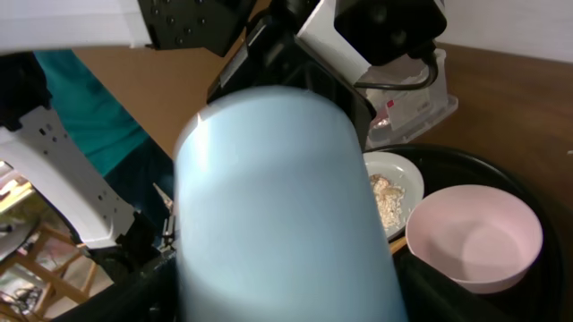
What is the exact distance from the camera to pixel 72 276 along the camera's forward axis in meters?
2.338

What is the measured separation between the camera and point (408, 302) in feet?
0.271

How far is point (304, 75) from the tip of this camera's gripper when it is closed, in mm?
105

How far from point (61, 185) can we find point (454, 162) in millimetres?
528

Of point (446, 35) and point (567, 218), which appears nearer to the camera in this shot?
point (567, 218)

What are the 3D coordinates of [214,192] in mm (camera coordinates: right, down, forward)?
(-19, 9, 80)

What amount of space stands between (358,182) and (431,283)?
1.28 inches

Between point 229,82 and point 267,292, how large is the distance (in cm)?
13.7

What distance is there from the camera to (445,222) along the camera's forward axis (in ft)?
1.134

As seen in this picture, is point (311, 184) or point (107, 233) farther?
point (107, 233)

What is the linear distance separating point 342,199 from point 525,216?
305 mm

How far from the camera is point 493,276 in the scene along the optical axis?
29.4cm

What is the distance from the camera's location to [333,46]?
17.1 cm

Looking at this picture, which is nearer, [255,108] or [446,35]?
[255,108]

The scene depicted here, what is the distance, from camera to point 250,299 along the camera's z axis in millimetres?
69

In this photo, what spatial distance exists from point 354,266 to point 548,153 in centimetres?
44.4

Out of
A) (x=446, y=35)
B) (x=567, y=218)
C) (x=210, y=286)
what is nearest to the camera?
(x=210, y=286)

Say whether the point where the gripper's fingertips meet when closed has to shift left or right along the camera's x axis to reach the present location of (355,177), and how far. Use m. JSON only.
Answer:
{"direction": "right", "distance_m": 0.022}

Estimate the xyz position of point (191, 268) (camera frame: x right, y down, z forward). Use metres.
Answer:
(-0.025, 0.029, 0.078)

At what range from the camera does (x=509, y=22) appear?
1.719 feet

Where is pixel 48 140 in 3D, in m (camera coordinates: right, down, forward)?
(-0.273, -0.023, 0.333)

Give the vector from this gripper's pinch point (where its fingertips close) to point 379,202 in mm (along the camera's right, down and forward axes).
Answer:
(141, 27, 334)

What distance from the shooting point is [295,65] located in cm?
16.1

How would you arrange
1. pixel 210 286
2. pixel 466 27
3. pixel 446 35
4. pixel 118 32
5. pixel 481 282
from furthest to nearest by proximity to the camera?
pixel 446 35
pixel 466 27
pixel 481 282
pixel 118 32
pixel 210 286

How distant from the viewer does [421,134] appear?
515mm

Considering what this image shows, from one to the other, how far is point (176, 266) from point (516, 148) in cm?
47.8

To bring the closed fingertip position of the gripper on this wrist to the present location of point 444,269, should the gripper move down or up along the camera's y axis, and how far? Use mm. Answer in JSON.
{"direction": "down", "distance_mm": 88}
